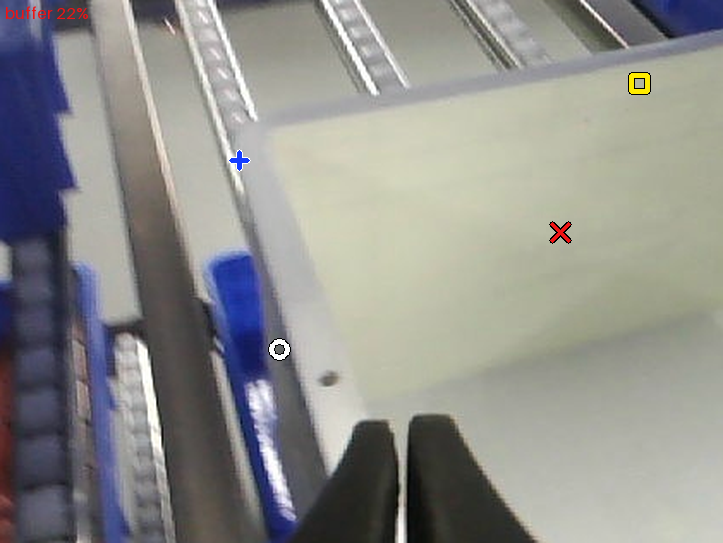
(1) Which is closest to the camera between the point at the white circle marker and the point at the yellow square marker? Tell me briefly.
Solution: Going with the point at the white circle marker.
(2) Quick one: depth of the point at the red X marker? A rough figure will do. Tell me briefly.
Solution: Close to 46 cm.
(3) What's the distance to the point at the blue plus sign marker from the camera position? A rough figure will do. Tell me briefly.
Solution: Roughly 35 cm from the viewpoint.
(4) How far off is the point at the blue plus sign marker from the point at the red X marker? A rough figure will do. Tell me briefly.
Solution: Estimated: 19 cm.
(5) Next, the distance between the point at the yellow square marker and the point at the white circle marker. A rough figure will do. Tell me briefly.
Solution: About 22 cm, straight-line.
